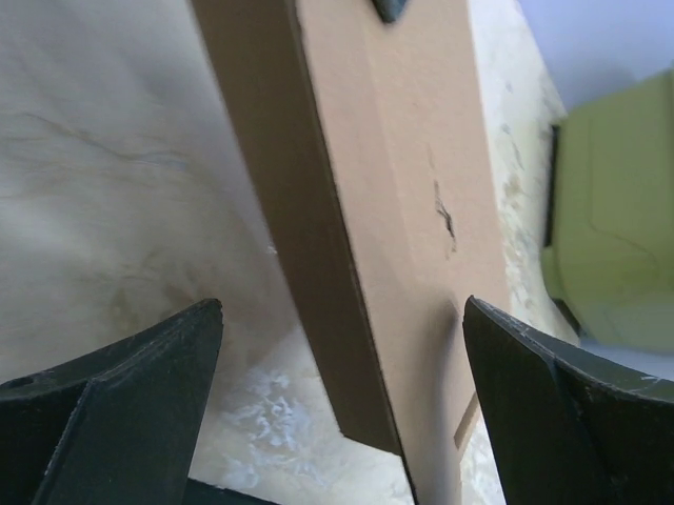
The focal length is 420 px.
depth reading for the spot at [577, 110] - 62.8 cm
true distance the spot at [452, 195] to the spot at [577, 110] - 61.6 cm
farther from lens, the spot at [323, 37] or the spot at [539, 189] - The spot at [539, 189]
